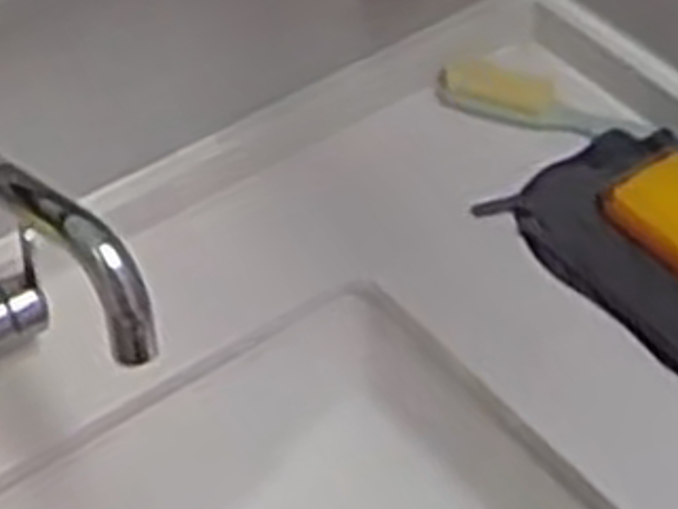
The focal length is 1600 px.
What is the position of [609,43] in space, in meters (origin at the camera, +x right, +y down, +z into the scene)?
(0.188, -0.149, 1.149)

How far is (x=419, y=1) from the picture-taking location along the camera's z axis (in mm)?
1129

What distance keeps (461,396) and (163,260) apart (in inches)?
8.15

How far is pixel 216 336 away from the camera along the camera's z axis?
3.444ft

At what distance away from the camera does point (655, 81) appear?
113.3 centimetres

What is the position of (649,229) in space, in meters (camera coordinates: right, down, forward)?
(0.193, -0.017, 1.049)

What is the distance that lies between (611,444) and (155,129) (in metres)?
0.36

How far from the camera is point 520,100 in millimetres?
1162

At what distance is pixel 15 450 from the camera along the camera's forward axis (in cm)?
96.9

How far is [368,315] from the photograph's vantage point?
1.05 metres

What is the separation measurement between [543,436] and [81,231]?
350mm

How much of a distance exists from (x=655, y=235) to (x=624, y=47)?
163 millimetres

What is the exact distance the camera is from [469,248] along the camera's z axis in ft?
3.50

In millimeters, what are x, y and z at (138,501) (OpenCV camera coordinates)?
(-131, 160, 1050)

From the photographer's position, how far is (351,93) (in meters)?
1.12

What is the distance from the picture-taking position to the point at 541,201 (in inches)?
42.89
